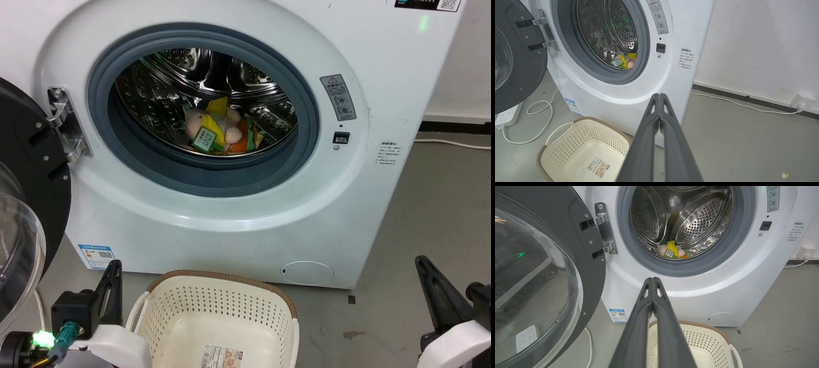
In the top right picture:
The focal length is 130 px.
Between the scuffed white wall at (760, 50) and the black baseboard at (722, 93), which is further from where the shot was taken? black baseboard
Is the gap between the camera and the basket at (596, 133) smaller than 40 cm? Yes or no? No.
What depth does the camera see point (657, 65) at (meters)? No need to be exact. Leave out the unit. 0.35
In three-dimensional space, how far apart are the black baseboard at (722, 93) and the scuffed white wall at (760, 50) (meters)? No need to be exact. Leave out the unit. 0.34
